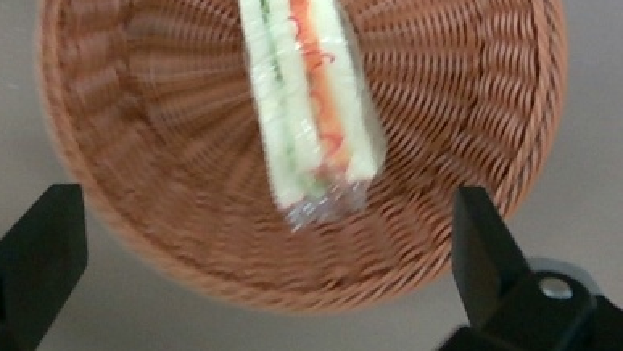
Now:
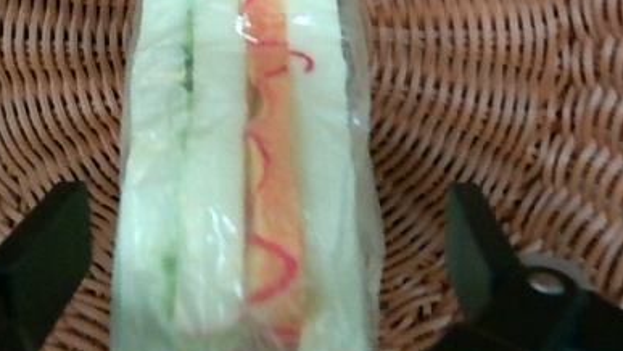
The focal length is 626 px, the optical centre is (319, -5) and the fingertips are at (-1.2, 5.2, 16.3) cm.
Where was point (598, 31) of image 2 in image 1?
[489, 12]
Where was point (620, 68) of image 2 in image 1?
[503, 31]
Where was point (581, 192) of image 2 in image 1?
[497, 103]
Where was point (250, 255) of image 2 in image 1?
[322, 142]
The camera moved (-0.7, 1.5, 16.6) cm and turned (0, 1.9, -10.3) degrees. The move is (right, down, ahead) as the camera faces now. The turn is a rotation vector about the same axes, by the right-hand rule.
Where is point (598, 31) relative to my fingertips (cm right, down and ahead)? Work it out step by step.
In image 1: (489, 12)
Lens distortion: small
With the camera's turn undone = (489, 12) rotated by (0, -1.9, 10.3) degrees = (461, 40)
Parallax in x = 461 - 598 = -137 px
Pixels from centre = 461 - 319 = 142 px
Depth = (focal length * move right - pixels from centre * move ahead) / parallax = (626 * (-0.7) - 142 * 16.6) / (-137) = (-438.2 - 2357.2) / (-137) = -2795.4 / (-137) = 20.4 cm
Right of the camera = (x - centre x) * depth / focal length = (598 - 319) * 20.4 / 626 = 9.1 cm
Down from the camera = (y - centre y) * depth / focal length = (31 - (-5)) * 20.4 / 626 = 1.2 cm
Offset = (right, down, depth) - fingertips = (9.1, 1.2, 20.4) - (-1.2, 5.2, 16.3) = (10.3, -4.0, 4.1) cm
Between the fingers? no
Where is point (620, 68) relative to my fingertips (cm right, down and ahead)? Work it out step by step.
In image 1: (503, 31)
Lens distortion: small
With the camera's turn undone = (503, 31) rotated by (0, -1.9, 10.3) degrees = (471, 61)
Parallax in x = 471 - 620 = -149 px
Pixels from centre = 471 - 319 = 152 px
Depth = (focal length * move right - pixels from centre * move ahead) / parallax = (626 * (-0.7) - 152 * 16.6) / (-149) = (-438.2 - 2523.2) / (-149) = -2961.4 / (-149) = 19.9 cm
Right of the camera = (x - centre x) * depth / focal length = (620 - 319) * 19.9 / 626 = 9.6 cm
Down from the camera = (y - centre y) * depth / focal length = (68 - (-5)) * 19.9 / 626 = 2.3 cm
Offset = (right, down, depth) - fingertips = (9.6, 2.3, 19.9) - (-1.2, 5.2, 16.3) = (10.8, -2.9, 3.6) cm
Between the fingers? no
